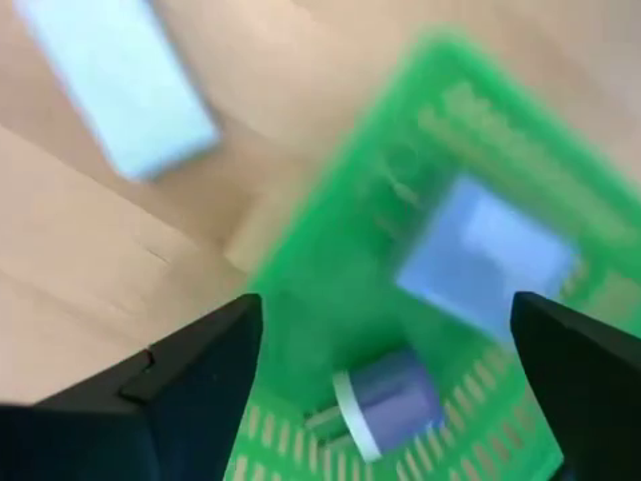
Question: between the lavender block at (488, 254) and the green tray at (329, 294) which is further from camera
Answer: Checking the lavender block at (488, 254) against the green tray at (329, 294), the farther from the camera turns out to be the green tray.

Question: Could you check if point (526, 388) is closer to the camera than 30 cm? Write 1 for yes and 0 for no.
Answer: 1

Question: As seen in the photo, which lies farther from the camera: point (152, 203) or the pale block at (120, 80)?
Answer: Comparing point (152, 203) with the pale block at (120, 80), the object at greater depth is point (152, 203).

Question: Find the depth of point (60, 59). Report lengths in centimetres.
Answer: The image puts point (60, 59) at a depth of 14.0 cm.

Question: how far away is point (219, 456) from the camera in this shot
Report lengths in centimetres.
Answer: In this image, the depth of point (219, 456) is roughly 8.4 cm.

Question: How far from the camera would you say point (629, 22) is (centimetres)?
Answer: The image puts point (629, 22) at a depth of 15.9 cm.

Question: Who's closer to the camera, point (545, 132) or point (95, 148)?
Answer: In this photo, of point (545, 132) and point (95, 148), the one closer to the camera is point (545, 132).

